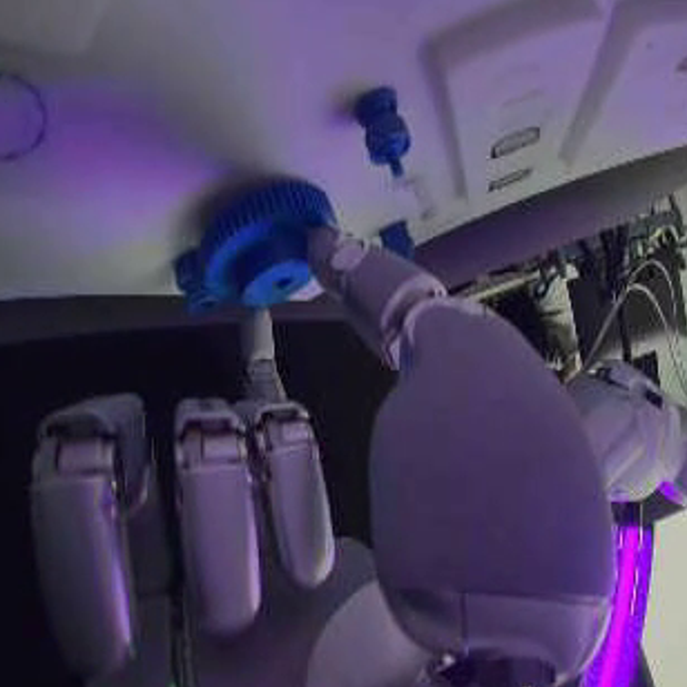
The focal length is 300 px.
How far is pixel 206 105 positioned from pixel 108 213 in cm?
4.7

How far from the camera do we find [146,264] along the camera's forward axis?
11.8 cm

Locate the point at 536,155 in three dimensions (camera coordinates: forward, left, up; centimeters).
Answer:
(12.5, -9.8, 7.9)

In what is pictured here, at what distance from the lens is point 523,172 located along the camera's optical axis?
141mm

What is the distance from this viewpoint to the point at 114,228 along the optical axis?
0.087 m

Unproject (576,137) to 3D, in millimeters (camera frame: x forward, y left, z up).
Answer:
(113, -119, 86)

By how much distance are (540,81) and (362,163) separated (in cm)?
7.3

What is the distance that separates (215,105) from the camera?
0.065 meters

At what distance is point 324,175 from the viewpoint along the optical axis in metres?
0.114

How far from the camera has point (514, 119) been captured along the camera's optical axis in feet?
0.309

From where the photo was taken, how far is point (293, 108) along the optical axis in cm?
7.7

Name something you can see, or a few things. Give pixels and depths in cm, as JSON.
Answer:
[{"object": "blue gear", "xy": [255, 242], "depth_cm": 11.1}]

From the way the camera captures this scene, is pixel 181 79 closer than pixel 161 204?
Yes

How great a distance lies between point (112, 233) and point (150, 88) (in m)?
0.056

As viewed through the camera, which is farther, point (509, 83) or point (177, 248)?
point (177, 248)

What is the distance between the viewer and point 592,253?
2.095 ft

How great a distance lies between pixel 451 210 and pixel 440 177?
0.053m
